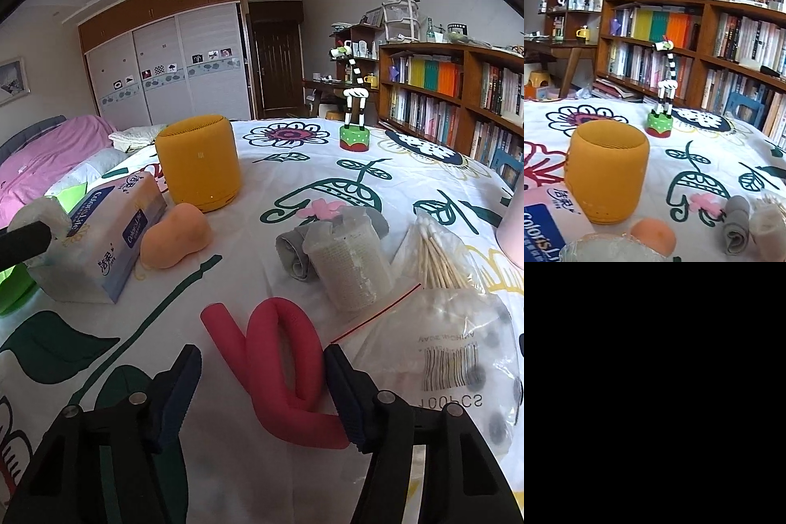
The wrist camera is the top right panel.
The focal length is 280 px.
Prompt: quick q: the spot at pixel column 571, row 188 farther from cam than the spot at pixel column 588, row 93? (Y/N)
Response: N

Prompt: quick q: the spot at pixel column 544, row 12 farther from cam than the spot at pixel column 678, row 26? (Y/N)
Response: Y

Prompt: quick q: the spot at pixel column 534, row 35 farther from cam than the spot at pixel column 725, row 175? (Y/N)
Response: Y

